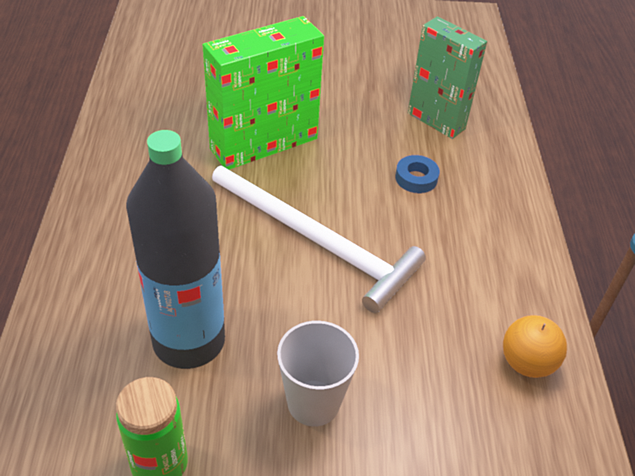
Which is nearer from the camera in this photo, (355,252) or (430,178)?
(355,252)

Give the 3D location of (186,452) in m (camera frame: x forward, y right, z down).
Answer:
(0.794, -0.137, 0.224)

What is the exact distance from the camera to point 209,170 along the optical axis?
1.129 m

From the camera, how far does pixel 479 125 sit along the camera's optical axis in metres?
1.233

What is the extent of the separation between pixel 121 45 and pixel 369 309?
699mm

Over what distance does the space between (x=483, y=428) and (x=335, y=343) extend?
197mm

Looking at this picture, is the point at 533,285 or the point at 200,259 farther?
the point at 533,285

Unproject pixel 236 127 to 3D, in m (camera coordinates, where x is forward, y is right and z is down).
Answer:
(1.082, -0.114, -0.157)

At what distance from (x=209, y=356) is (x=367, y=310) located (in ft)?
0.685

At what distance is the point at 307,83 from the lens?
109.8 centimetres

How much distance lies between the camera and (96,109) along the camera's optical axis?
1.213 meters

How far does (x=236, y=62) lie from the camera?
100.4 cm

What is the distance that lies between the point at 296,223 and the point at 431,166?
0.235m

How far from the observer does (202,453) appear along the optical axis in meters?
0.824

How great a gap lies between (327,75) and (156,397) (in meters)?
0.743

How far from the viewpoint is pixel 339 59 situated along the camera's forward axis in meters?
1.341

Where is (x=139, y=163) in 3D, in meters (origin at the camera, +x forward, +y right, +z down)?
(1.131, -0.264, -0.110)

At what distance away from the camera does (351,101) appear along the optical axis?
1.260 metres

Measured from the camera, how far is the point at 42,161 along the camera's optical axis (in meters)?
2.500

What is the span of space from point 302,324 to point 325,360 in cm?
6.4

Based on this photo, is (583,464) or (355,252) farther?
(355,252)

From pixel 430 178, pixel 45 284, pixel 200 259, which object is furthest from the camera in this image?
pixel 430 178

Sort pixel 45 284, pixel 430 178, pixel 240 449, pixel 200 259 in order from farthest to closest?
pixel 430 178 → pixel 45 284 → pixel 240 449 → pixel 200 259
